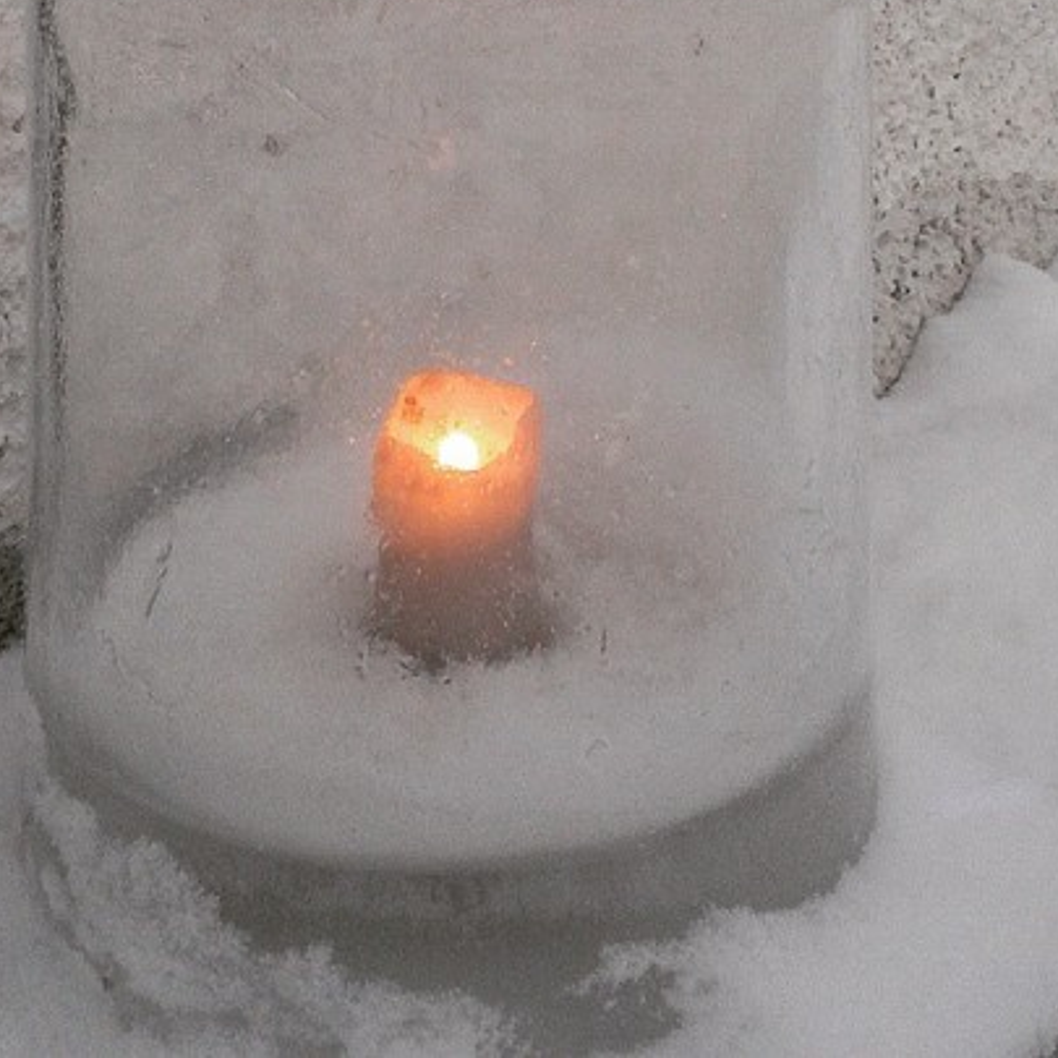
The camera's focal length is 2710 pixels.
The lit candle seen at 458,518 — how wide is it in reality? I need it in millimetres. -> 55
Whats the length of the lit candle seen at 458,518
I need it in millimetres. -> 101
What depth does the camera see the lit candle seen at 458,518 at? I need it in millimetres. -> 962
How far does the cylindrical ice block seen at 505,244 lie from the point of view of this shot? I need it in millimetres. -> 973
